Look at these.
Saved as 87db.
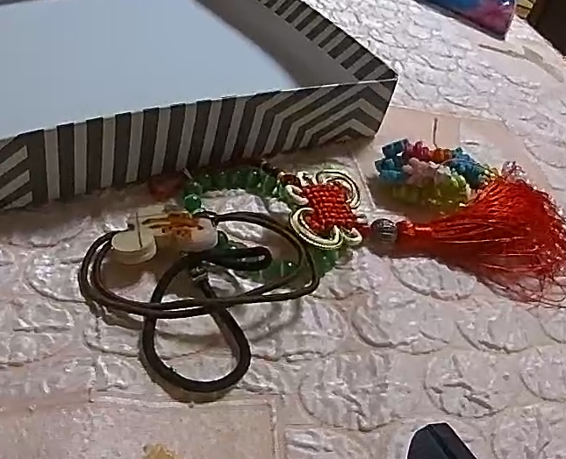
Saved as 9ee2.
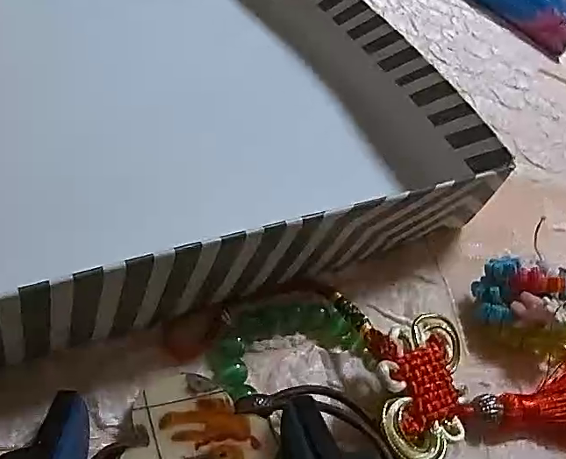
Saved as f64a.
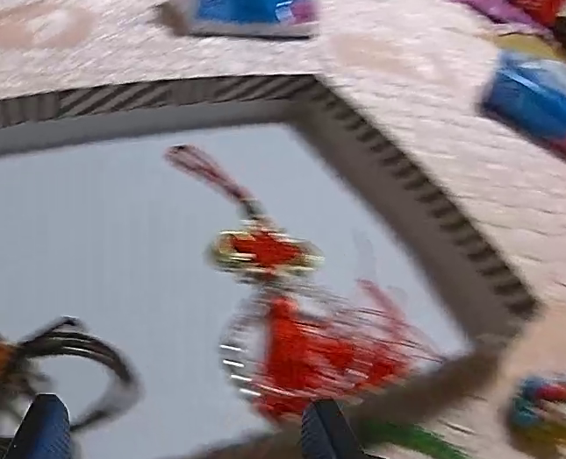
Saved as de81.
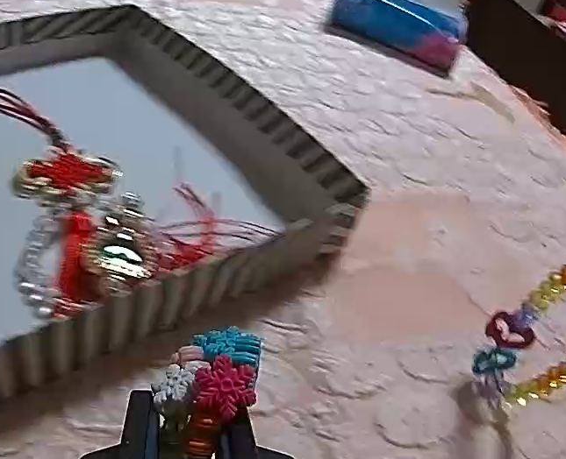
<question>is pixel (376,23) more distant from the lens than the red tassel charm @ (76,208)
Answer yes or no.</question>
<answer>Yes.</answer>
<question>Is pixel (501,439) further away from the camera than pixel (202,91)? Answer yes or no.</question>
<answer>No.</answer>
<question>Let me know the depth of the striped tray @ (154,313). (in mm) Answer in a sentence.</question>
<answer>By my estimate, the striped tray @ (154,313) is 187 mm from the camera.</answer>
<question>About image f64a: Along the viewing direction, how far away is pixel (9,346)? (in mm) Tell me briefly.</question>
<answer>Pixel (9,346) lies at roughly 194 mm from the camera.</answer>
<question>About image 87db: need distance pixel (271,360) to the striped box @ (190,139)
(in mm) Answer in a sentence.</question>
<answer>Pixel (271,360) and the striped box @ (190,139) sit about 95 mm from each other.</answer>
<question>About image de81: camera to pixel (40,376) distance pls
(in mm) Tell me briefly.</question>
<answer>The camera sees pixel (40,376) at a depth of 166 mm.</answer>
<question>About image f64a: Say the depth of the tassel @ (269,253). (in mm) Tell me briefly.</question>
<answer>The tassel @ (269,253) is at a depth of 271 mm.</answer>
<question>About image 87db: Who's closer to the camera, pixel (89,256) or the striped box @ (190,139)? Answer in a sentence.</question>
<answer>Checking pixel (89,256) against the striped box @ (190,139), the one with less depth is pixel (89,256).</answer>
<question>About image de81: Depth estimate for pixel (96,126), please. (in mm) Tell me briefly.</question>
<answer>Pixel (96,126) sits 288 mm from the camera.</answer>
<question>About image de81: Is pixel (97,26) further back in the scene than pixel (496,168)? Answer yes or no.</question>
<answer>No.</answer>
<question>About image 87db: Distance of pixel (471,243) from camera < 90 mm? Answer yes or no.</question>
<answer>No.</answer>
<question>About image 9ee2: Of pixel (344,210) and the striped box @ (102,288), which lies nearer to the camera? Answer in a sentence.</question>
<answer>The nearer to the camera, of pixel (344,210) and the striped box @ (102,288), is the striped box @ (102,288).</answer>
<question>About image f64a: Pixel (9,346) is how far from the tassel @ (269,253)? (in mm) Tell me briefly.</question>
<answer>From the tassel @ (269,253) to pixel (9,346) it is 133 mm.</answer>
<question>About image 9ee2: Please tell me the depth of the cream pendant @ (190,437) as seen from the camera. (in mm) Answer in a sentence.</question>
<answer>The cream pendant @ (190,437) has a depth from the camera of 116 mm.</answer>
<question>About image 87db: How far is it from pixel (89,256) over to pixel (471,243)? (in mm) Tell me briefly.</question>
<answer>Going straight from pixel (89,256) to pixel (471,243) covers 163 mm.</answer>
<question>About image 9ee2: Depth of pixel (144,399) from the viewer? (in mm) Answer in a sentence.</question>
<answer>From where the picture was taken, pixel (144,399) is about 121 mm away.</answer>
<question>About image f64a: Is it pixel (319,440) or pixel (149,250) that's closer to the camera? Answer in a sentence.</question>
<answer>Pixel (319,440) and pixel (149,250) differ in depth, and the closer of them is pixel (319,440).</answer>
